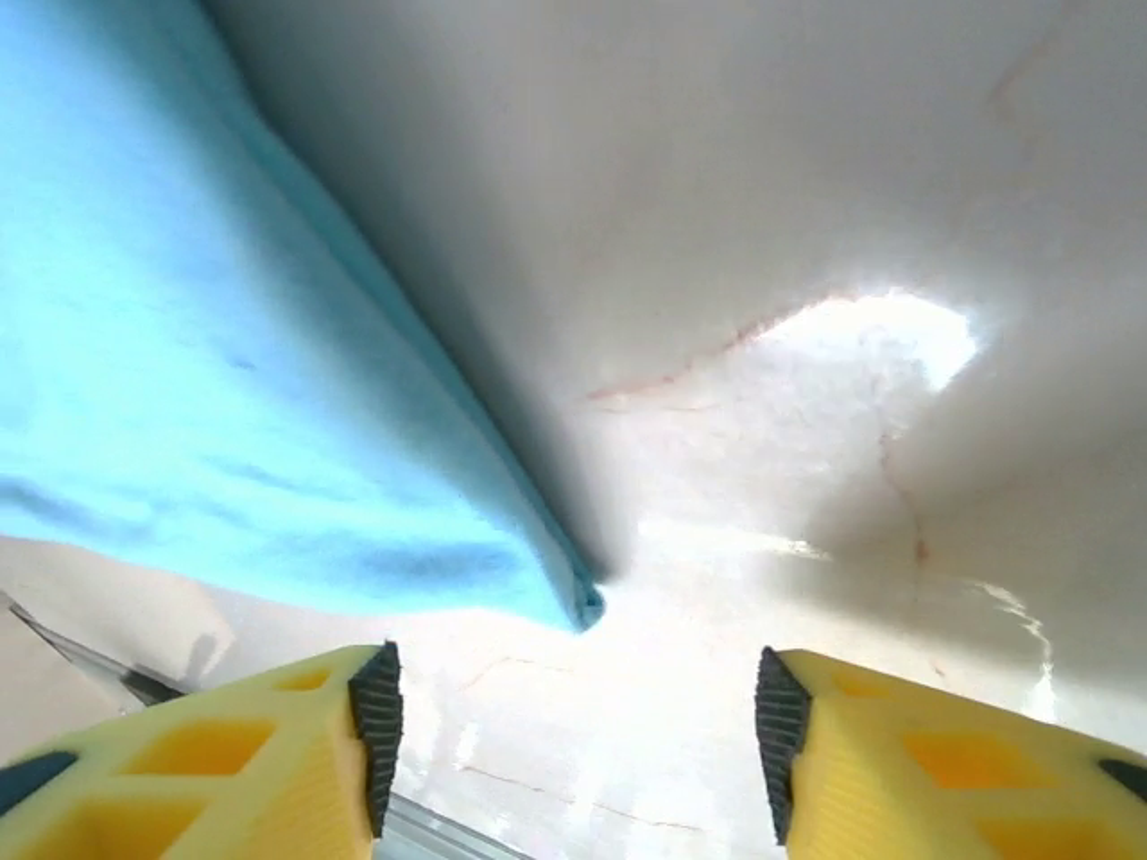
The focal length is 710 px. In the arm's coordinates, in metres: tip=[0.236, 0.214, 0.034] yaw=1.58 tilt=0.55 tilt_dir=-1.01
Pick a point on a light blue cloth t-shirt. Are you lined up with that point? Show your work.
Light blue cloth t-shirt: at (217, 361)
Going straight down, the gripper lands at: (653, 552)
Gap right in the picture ≈ -0.071 m
Gap up in the picture ≈ 0.022 m
Picture right, in the arm's axes = (cos(yaw), sin(yaw)) = (cos(1.58), sin(1.58)) = (-0.009, 1.000)
Picture up, in the arm's axes = (-sin(yaw), cos(yaw)) = (-1.000, -0.009)
Move = gap right * picture right + gap up * picture up = -0.071 * (-0.009, 1.000) + 0.022 * (-1.000, -0.009) = (-0.021, -0.071) m
Target = tip + move = (0.236, 0.214) + (-0.021, -0.071) = (0.215, 0.143) m
Distance to move = sqrt((-0.021)^2 + (-0.071)^2) = 0.074 m
Lined up (within 0.02 m)? 0.074 >= 0.02, so no
